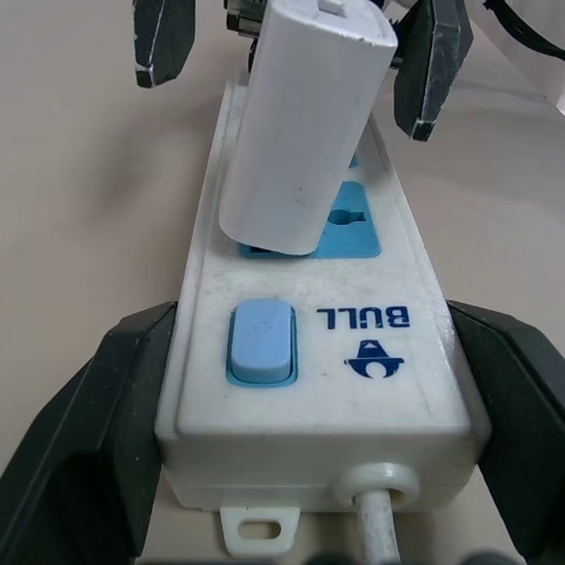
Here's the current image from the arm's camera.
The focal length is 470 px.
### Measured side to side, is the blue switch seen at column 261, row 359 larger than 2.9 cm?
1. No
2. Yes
1

